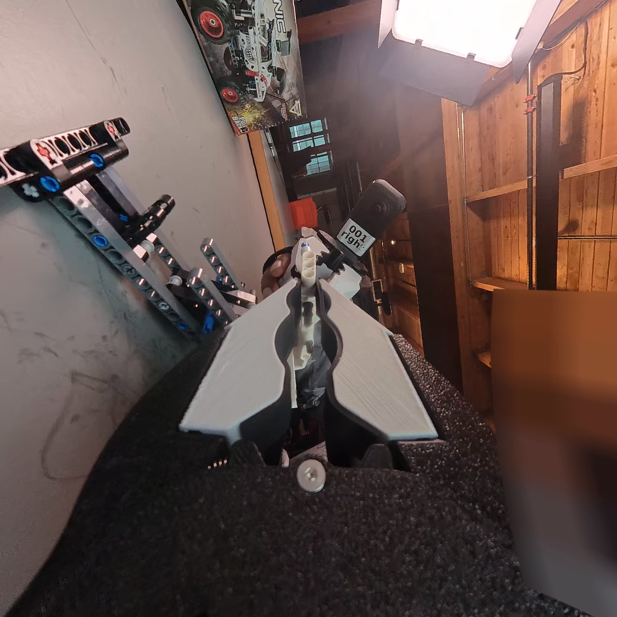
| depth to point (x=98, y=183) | 0.116 metres. |
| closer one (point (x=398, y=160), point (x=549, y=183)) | Point (x=549, y=183). |
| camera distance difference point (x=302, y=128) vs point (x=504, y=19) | 4.175 metres. |
